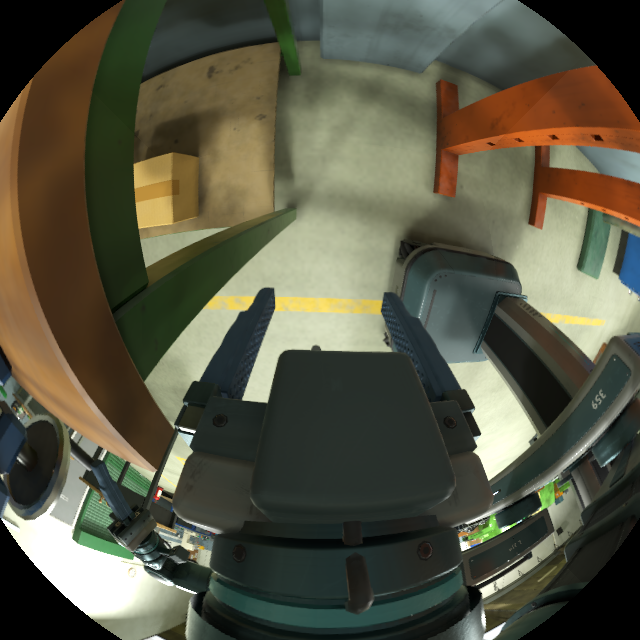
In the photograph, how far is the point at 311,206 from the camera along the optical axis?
775 mm

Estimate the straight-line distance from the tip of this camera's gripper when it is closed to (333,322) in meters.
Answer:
0.867

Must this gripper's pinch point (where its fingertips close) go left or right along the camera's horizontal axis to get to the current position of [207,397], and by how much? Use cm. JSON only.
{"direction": "left", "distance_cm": 4.7}

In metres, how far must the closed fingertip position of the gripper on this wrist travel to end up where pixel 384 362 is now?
0.123

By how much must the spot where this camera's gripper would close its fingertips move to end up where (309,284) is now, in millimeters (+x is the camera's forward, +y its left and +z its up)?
(771, 51, 133)

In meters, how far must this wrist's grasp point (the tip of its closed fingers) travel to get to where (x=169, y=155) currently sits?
0.596

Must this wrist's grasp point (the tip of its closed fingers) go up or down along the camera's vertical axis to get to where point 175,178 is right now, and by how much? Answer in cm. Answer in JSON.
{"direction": "up", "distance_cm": 35.4}

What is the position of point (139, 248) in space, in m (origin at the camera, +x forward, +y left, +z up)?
(0.092, 0.098, 0.039)

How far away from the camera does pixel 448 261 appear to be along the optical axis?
2.098 feet

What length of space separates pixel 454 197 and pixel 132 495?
2.654m

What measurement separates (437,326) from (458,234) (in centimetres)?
43.4

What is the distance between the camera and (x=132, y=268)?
0.088 meters

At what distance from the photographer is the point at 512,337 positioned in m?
0.572

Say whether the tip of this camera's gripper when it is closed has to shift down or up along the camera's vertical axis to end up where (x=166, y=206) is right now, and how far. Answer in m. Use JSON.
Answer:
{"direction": "up", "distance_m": 0.283}

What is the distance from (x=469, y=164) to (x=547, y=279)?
2.912 feet

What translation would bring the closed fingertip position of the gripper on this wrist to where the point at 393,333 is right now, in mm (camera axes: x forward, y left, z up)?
(-30, -40, -24)

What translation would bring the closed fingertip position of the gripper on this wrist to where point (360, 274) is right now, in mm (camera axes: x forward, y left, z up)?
(745, -160, 172)

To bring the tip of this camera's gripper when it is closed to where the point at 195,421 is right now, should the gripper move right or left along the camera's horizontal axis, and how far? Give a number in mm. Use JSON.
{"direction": "left", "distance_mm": 48}

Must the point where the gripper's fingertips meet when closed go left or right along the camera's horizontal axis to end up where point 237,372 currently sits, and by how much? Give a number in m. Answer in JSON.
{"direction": "left", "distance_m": 0.042}

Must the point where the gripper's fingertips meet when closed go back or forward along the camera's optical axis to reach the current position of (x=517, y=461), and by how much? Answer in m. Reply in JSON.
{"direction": "forward", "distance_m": 0.108}
